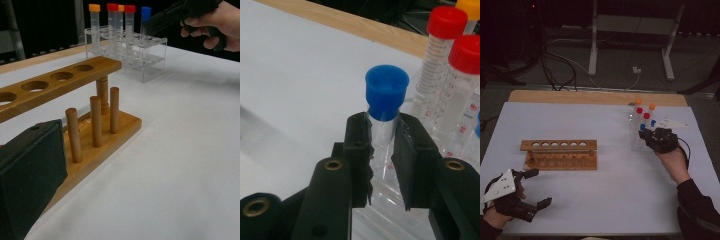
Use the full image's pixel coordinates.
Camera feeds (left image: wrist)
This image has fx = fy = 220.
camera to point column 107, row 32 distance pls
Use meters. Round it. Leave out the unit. 0.47
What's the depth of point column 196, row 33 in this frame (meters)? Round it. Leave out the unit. 0.39
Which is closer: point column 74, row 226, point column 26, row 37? point column 74, row 226
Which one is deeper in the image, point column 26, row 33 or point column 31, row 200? point column 26, row 33
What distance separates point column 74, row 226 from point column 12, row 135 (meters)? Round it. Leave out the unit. 0.15
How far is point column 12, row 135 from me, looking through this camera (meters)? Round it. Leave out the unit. 0.28
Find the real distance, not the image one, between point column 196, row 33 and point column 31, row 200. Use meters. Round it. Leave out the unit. 0.40
